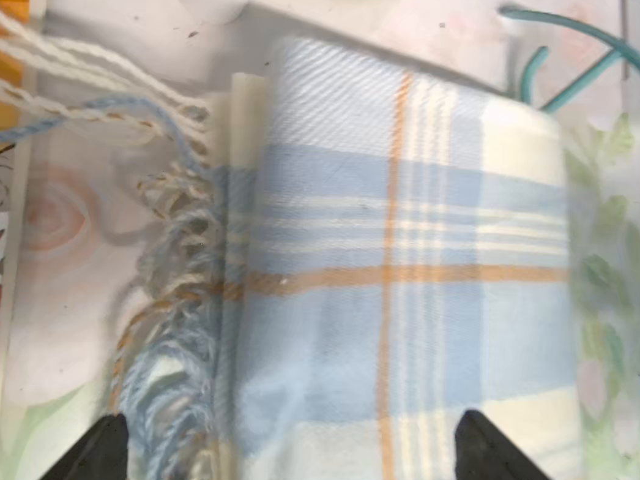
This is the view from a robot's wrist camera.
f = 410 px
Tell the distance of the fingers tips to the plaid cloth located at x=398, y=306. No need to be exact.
Approx. 8 cm

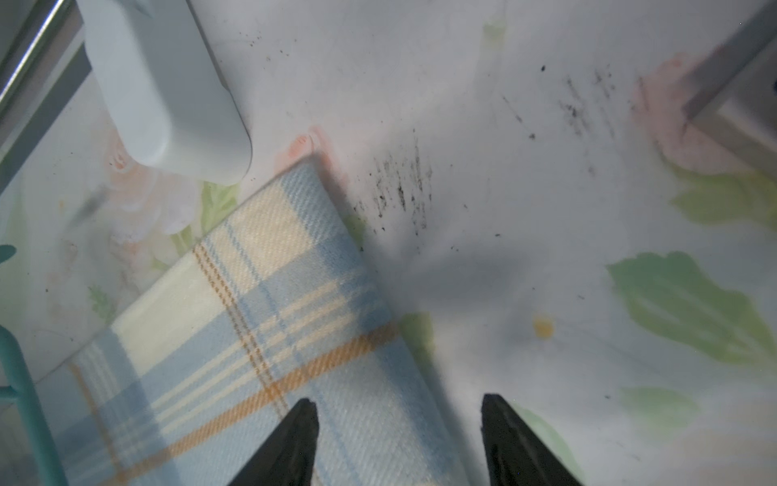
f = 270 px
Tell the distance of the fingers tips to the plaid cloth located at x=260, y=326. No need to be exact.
Approx. 8 cm

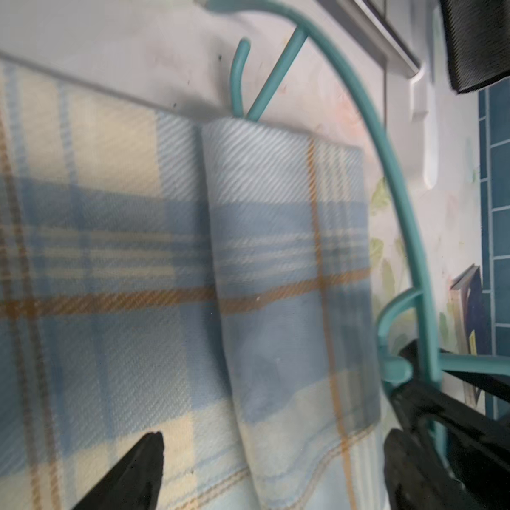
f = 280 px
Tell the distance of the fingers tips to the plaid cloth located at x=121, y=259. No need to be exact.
Approx. 9 cm

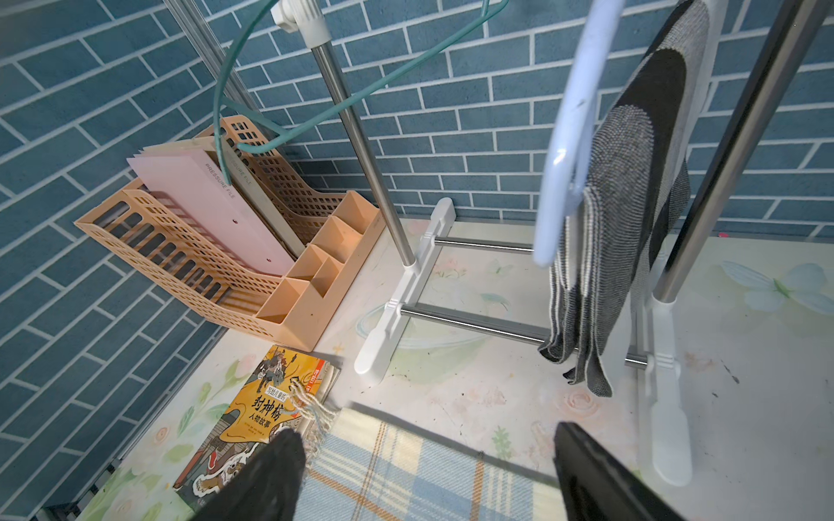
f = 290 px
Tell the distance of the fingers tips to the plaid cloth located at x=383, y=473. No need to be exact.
Approx. 33 cm

